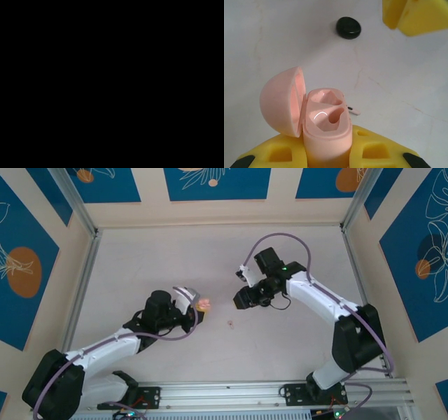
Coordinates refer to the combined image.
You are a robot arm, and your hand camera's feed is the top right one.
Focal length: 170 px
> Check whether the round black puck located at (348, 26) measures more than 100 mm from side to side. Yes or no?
no
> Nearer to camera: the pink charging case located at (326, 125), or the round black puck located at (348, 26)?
the pink charging case
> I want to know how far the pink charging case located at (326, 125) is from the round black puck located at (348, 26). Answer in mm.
263 mm
